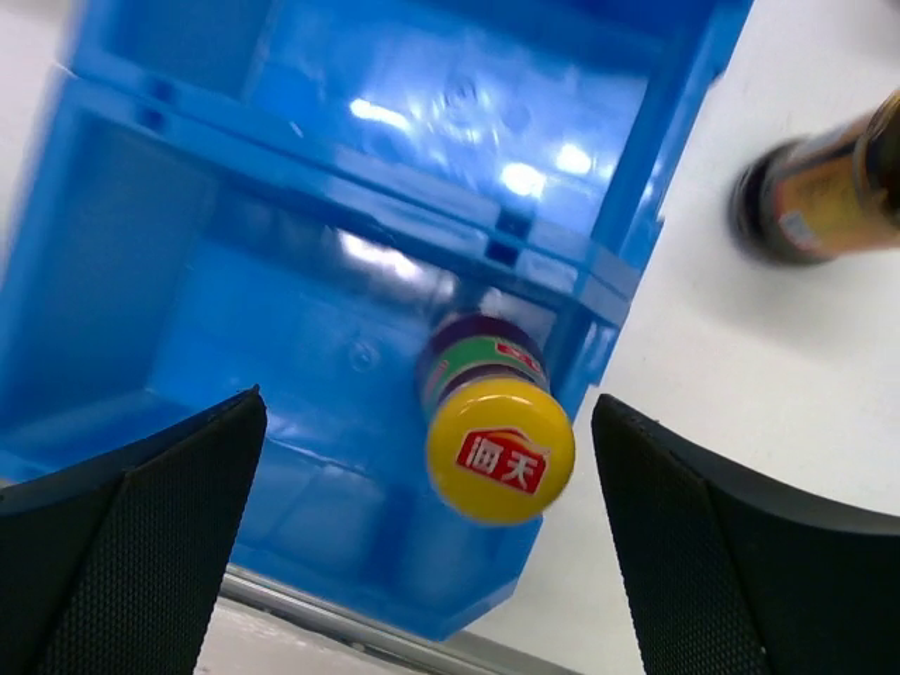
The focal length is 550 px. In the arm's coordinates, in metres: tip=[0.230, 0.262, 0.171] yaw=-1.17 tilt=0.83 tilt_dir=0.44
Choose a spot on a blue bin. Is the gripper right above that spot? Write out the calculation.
Blue bin: at (283, 183)
Going straight down, the gripper lands at: (427, 407)
Offset right in the picture ≈ -0.056 m
Offset up in the picture ≈ 0.072 m
Picture right, in the arm's axes = (cos(yaw), sin(yaw)) = (cos(-1.17), sin(-1.17)) = (0.390, -0.921)
Picture up, in the arm's axes = (-sin(yaw), cos(yaw)) = (0.921, 0.390)
Move = offset right × picture right + offset up × picture up = -0.056 × (0.390, -0.921) + 0.072 × (0.921, 0.390) = (0.044, 0.080) m
Goal = tip + move = (0.230, 0.262) + (0.044, 0.080) = (0.274, 0.342) m
Distance to move = √(0.044² + 0.080²) = 0.091 m
Lined up (within 0.02 m)? 0.091 ≥ 0.02, so no
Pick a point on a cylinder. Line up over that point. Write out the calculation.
Cylinder: at (501, 439)
Going straight down, the gripper lands at: (427, 407)
Offset right in the picture ≈ 0.018 m
Offset up in the picture ≈ -0.001 m
Picture right, in the arm's axes = (cos(yaw), sin(yaw)) = (cos(-1.17), sin(-1.17)) = (0.390, -0.921)
Picture up, in the arm's axes = (-sin(yaw), cos(yaw)) = (0.921, 0.390)
Move = offset right × picture right + offset up × picture up = 0.018 × (0.390, -0.921) + (-0.001) × (0.921, 0.390) = (0.006, -0.017) m
Goal = tip + move = (0.230, 0.262) + (0.006, -0.017) = (0.236, 0.245) m
Distance to move = √(0.006² + (-0.017)²) = 0.018 m
Lined up already (within 0.02 m)? 0.018 < 0.02, so yes
